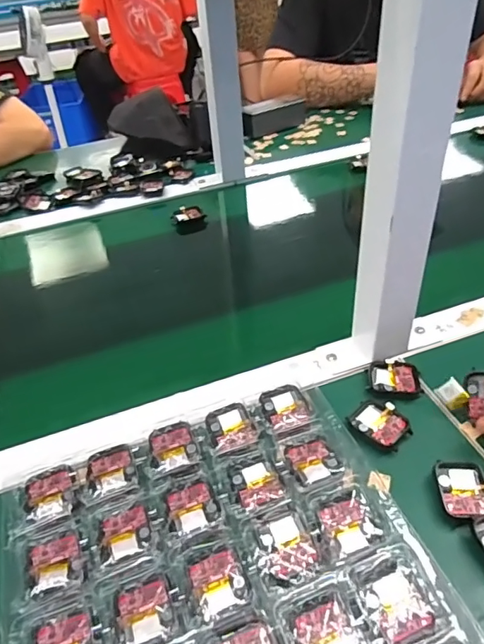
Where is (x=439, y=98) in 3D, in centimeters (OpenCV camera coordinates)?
(12.8, -14.5, 31.7)

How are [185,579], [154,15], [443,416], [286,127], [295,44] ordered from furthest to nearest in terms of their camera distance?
[154,15] > [295,44] > [286,127] > [443,416] > [185,579]

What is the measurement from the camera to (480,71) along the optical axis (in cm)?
95.9

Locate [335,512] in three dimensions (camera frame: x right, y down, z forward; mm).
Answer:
(65, 133, 342)

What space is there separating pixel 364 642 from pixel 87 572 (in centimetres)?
17.7

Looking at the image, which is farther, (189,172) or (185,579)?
(189,172)

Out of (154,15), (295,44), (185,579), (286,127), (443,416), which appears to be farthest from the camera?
(154,15)

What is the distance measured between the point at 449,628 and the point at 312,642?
7.9 centimetres

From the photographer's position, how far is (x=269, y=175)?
31.56 inches

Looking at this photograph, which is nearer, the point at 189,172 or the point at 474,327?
the point at 474,327

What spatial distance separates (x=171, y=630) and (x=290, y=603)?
0.073 meters

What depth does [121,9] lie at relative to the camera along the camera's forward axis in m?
2.316

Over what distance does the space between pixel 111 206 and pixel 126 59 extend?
82.80 inches

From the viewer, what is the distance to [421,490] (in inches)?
14.25

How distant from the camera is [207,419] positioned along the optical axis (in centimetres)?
41.2

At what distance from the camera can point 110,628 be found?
0.973 feet

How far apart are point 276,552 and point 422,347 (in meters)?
0.250

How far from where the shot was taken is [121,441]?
39.5cm

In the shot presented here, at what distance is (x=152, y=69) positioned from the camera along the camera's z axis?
8.126 ft

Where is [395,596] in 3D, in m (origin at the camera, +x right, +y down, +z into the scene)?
(0.093, 0.167, 0.298)

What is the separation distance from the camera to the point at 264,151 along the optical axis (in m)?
0.881

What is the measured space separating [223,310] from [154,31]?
2.039m

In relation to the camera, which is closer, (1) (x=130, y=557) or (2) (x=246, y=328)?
(1) (x=130, y=557)
